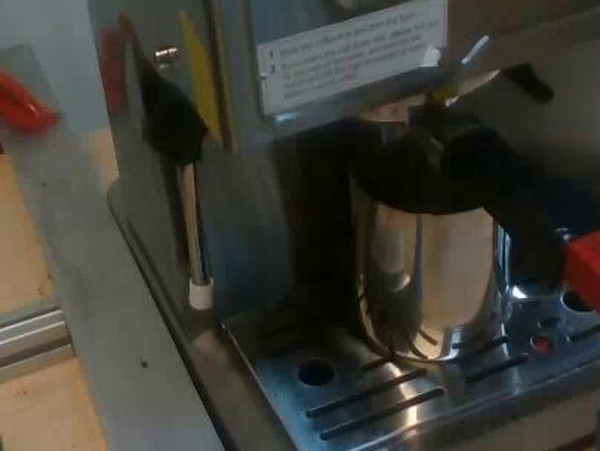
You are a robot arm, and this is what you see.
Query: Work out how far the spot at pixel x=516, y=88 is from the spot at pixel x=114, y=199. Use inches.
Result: 11.5 in
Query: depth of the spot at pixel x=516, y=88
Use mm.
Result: 422 mm
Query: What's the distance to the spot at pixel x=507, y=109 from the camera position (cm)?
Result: 50.2 cm
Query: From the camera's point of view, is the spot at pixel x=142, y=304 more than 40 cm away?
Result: yes
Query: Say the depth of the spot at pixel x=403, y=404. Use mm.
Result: 431 mm
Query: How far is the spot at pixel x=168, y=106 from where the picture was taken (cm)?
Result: 39.7 cm
